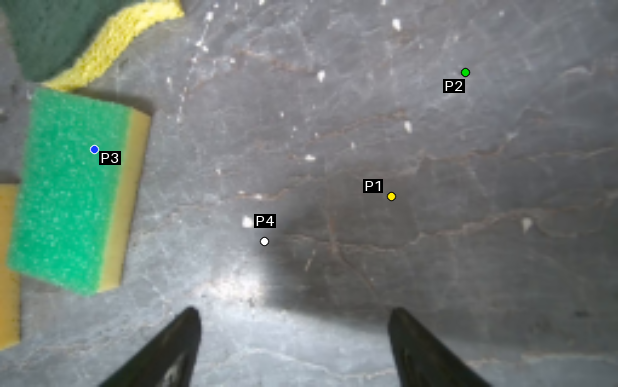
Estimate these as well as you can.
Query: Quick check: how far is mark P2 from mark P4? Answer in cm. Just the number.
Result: 14.9
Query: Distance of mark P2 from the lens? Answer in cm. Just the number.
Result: 12.2
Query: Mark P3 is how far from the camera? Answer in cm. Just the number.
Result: 13.5
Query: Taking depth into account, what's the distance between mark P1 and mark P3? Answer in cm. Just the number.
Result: 18.4
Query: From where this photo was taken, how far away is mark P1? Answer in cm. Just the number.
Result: 12.7
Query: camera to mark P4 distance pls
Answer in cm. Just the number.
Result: 13.9
